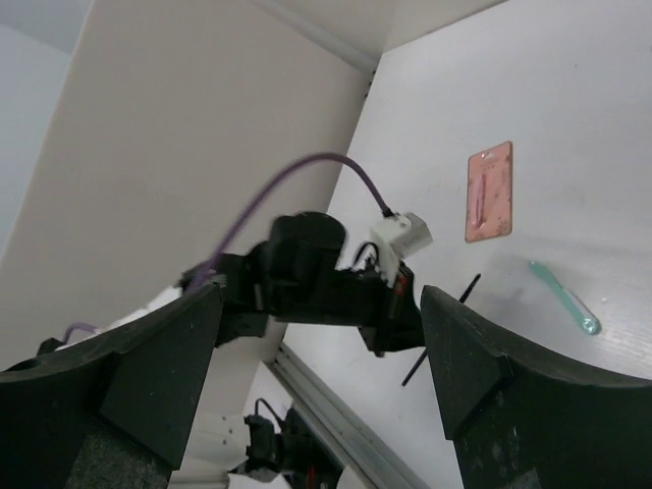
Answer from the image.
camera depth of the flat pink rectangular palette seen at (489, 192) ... 543 mm.
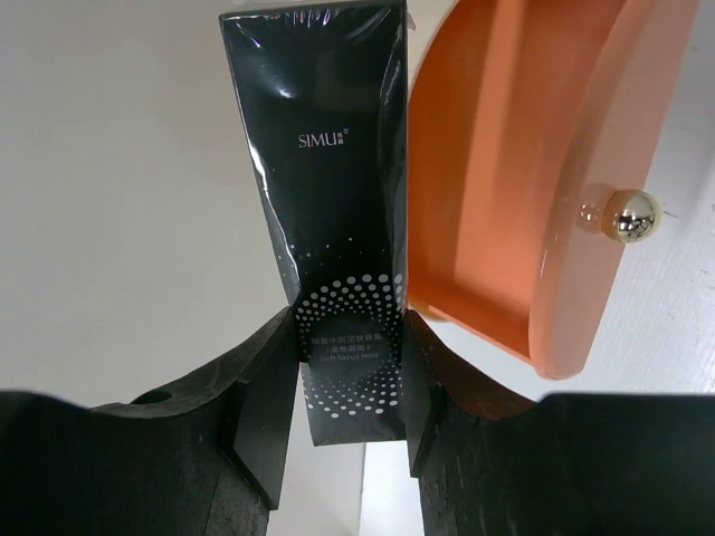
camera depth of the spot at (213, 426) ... 64 mm.
